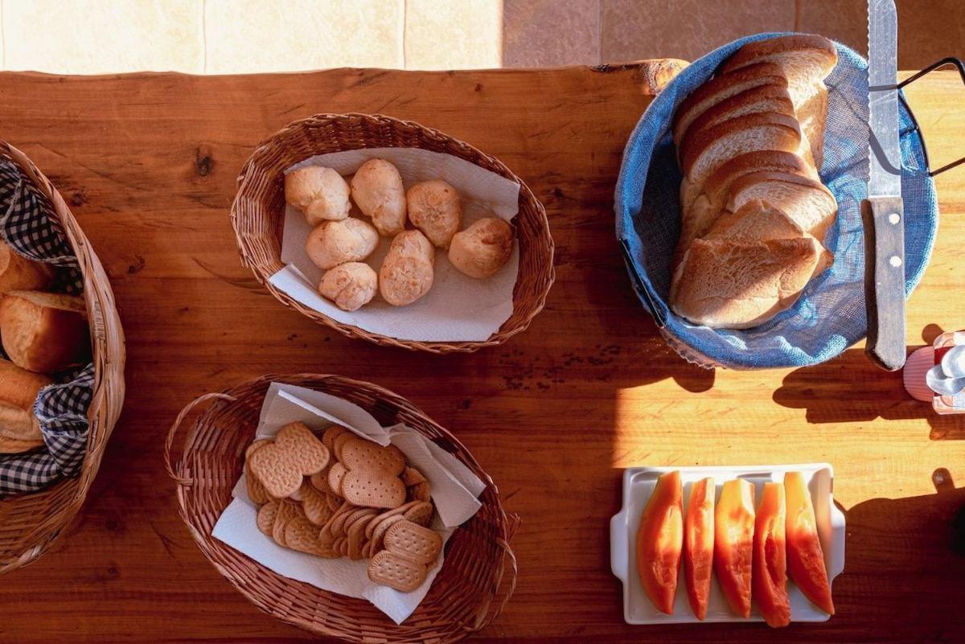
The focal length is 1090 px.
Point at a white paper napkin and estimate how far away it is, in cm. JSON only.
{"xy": [344, 570], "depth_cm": 98.5}
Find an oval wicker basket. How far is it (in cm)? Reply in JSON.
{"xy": [376, 134], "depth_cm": 99.6}
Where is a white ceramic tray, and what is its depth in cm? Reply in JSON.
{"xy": [716, 601], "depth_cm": 104.1}
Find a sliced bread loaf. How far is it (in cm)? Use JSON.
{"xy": [742, 280], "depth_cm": 93.0}
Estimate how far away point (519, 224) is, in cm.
101.0
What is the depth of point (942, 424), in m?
1.066
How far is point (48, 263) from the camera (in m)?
0.963
